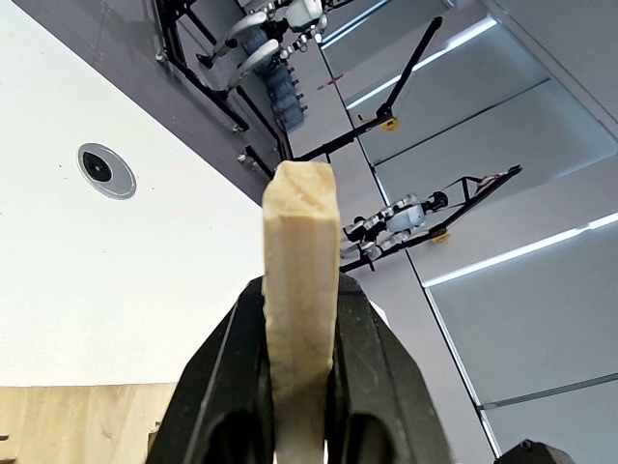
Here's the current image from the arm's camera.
I wonder if the spot at pixel [209, 299] is further away from the camera than the spot at pixel [257, 322]. True or false? Answer: true
I wonder if the spot at pixel [24, 36] is further away from the camera than the spot at pixel [56, 296]. True or false? Answer: true
I wonder if the spot at pixel [22, 211] is further away from the camera than the spot at pixel [204, 195]. True or false? Answer: false
how far away is the spot at pixel [48, 317] from the camera in this shot
Report lengths in inches. Round it. Answer: approx. 8 inches
If you stretched a string from the spot at pixel [22, 211] straight to the spot at pixel [56, 296], how long would it be? Report lengths in inches. Round it. Answer: approx. 3 inches
Any idea how far the spot at pixel [48, 317] is from the spot at pixel [257, 322]? Report lengths in inches. Round it. Answer: approx. 9 inches
